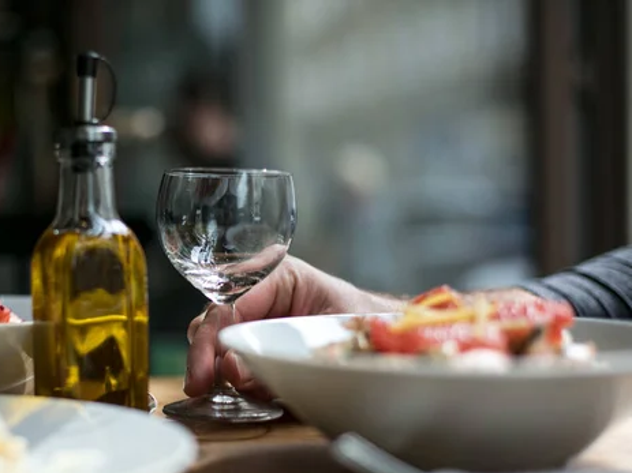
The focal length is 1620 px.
The physical width of the olive oil bottle seen at (89, 274) comes out to 6.7 cm.
In the real world, the longest dimension of the wine glass seen at (225, 258) is about 15.6 cm.
The longest visible dimension of the food on white dish seen at (468, 333) is 14.2 cm.
